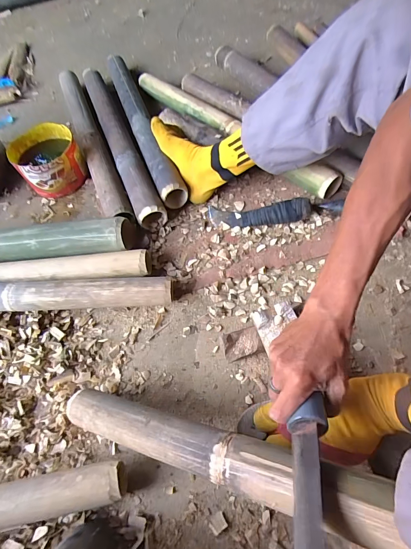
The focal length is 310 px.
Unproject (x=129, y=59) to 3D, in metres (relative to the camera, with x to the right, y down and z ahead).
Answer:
(-0.270, -0.763, 1.110)

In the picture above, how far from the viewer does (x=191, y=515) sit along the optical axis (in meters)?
0.427

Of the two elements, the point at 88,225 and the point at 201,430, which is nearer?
the point at 201,430

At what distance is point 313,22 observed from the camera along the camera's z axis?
0.992 metres

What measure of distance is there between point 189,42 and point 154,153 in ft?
2.238

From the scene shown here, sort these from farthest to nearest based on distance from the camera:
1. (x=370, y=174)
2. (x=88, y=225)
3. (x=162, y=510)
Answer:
(x=88, y=225) → (x=162, y=510) → (x=370, y=174)

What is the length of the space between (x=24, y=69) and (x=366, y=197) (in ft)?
4.208

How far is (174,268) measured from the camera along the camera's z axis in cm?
60.9

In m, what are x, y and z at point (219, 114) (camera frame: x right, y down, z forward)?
(0.034, -0.383, 0.748)

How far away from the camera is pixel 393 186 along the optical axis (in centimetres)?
30.8

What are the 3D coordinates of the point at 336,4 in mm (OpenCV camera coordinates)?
(426, -879, 1015)

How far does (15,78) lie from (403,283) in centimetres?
130.1

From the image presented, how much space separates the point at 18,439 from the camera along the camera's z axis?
1.581 ft

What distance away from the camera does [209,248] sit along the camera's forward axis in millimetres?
625

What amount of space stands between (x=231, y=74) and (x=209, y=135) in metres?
0.305

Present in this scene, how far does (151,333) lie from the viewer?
0.561 meters

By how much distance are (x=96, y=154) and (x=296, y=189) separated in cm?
46.3

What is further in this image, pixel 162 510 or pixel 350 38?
pixel 162 510

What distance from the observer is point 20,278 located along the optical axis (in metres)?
0.582

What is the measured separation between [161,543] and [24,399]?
0.303m

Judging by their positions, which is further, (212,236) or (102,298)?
(212,236)

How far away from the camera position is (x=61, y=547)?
1.203ft

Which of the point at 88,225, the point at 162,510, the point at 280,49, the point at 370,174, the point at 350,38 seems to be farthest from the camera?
the point at 280,49
